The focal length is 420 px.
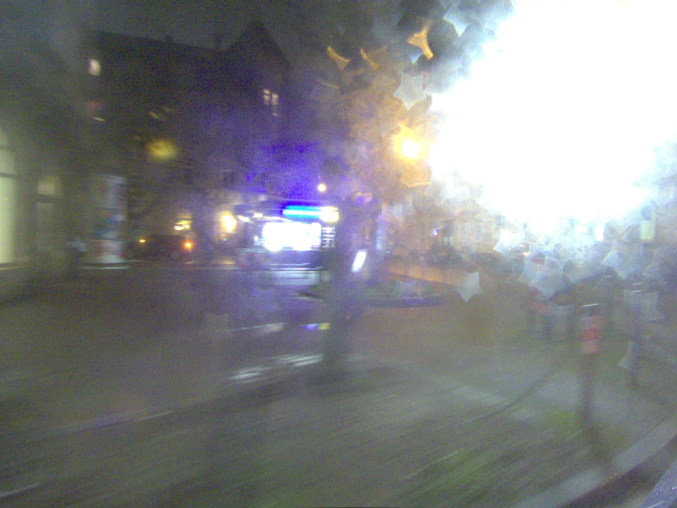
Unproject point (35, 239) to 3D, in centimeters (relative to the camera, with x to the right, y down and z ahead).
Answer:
(-698, -33, 1000)

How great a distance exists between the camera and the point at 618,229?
22.7m

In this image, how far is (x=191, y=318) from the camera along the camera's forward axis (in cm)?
726

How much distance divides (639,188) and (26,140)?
2564cm

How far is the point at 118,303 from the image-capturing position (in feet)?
28.2

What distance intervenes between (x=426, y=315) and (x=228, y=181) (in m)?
30.7

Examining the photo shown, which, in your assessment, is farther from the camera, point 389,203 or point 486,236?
point 389,203

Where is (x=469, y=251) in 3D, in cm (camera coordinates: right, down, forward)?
(1150, -21, 3622)

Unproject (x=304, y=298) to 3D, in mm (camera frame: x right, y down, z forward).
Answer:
(-778, 1011, 9944)

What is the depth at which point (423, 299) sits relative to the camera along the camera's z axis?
31.9 ft

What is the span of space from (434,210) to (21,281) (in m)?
38.1

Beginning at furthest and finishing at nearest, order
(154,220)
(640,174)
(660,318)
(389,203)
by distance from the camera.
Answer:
(389,203)
(154,220)
(640,174)
(660,318)

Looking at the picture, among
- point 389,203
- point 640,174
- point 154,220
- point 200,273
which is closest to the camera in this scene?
point 200,273

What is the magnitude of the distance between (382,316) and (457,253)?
26.0m

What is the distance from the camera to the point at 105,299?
9.01m

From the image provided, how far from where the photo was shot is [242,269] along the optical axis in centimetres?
1792

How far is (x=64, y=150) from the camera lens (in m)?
11.3

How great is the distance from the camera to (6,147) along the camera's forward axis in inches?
357

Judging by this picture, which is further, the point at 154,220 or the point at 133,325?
the point at 154,220

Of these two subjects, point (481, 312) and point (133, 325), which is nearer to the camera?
point (133, 325)

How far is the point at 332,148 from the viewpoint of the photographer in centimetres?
407

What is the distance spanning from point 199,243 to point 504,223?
2483cm

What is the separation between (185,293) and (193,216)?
88.6 ft
